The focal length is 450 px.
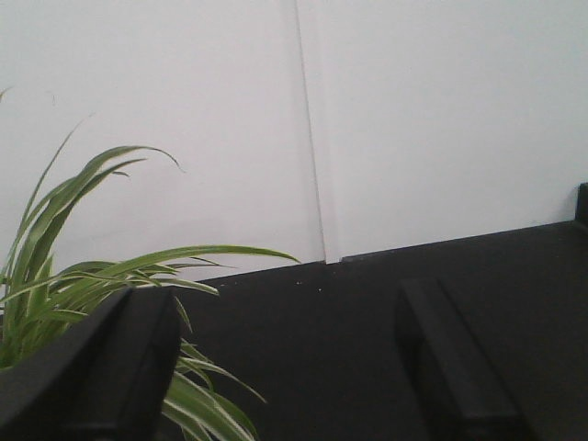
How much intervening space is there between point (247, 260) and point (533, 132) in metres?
0.520

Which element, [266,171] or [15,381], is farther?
[266,171]

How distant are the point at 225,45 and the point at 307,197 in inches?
10.61

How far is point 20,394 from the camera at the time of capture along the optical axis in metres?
0.071

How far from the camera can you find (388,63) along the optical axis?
68.4cm

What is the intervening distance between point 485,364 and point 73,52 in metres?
0.684

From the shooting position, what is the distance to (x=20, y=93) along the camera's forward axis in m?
0.647

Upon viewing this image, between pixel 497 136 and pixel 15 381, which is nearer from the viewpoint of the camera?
pixel 15 381

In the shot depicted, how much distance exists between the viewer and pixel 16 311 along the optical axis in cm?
35.2

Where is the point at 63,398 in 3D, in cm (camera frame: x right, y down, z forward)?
(-3.7, 3.3, 7.7)

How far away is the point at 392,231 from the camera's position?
79.4cm

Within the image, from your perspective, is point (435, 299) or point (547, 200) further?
point (547, 200)

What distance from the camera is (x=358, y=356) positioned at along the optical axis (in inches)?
22.59

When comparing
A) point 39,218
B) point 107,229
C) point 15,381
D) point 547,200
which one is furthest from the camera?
point 547,200

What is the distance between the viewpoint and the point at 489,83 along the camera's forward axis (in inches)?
28.03

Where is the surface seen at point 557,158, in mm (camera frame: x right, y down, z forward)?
(457, -74, 774)

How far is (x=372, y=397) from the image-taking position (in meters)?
0.513

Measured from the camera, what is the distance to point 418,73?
0.695 meters

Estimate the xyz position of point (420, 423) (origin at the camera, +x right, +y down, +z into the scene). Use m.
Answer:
(0.140, 0.230, 0.478)

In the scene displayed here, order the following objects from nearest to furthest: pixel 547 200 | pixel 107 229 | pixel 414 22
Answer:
1. pixel 414 22
2. pixel 107 229
3. pixel 547 200

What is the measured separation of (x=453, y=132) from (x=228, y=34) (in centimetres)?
38.5

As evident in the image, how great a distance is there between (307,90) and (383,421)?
451 mm

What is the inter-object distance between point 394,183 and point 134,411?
28.05 inches
